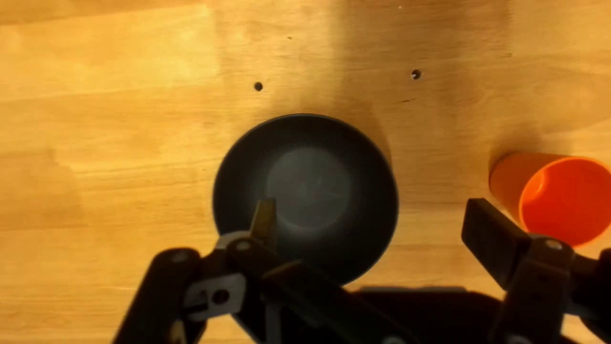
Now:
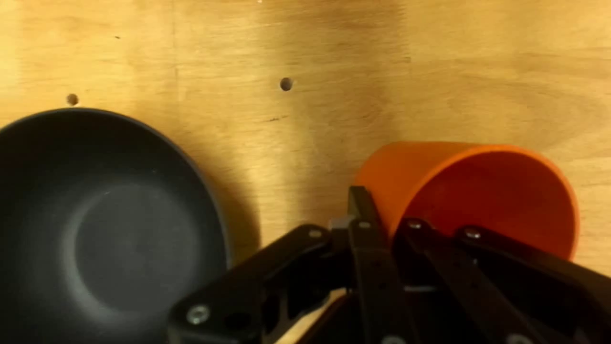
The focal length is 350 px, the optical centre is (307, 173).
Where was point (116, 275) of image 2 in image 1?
[299, 204]
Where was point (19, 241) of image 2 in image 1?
[248, 186]
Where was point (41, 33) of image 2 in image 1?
[230, 34]
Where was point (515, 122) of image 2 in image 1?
[581, 103]
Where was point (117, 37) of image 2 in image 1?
[289, 37]
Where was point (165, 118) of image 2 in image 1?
[327, 100]
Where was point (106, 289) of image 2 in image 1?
[294, 212]
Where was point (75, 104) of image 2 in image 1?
[260, 90]
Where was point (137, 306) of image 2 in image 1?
[314, 222]
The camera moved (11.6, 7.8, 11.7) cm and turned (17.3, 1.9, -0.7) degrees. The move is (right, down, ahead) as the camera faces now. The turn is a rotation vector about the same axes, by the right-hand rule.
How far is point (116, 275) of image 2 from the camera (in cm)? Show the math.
In image 1: (299, 204)
Lens distortion: small
Without the rotation = (299, 204) rotated by (-17.3, -1.9, 0.7) degrees = (285, 317)
Parallax in x = 285 - 116 = 169 px
Pixels from centre = 285 - 307 = -22 px
Depth = (focal length · move right - pixels from centre · move ahead) / parallax = (350 · 11.6 - (-22) · 11.7) / 169 = (4060 - (-257.4)) / 169 = 4317.4 / 169 = 25.5 cm
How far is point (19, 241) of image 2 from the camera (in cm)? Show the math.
In image 1: (248, 186)
Lens distortion: small
Without the rotation = (248, 186) rotated by (-17.3, -1.9, 0.7) degrees = (231, 296)
Parallax in x = 231 - 19 = 212 px
Pixels from centre = 231 - 307 = -76 px
Depth = (focal length · move right - pixels from centre · move ahead) / parallax = (350 · 11.6 - (-76) · 11.7) / 212 = (4060 - (-889.2)) / 212 = 4949.2 / 212 = 23.3 cm
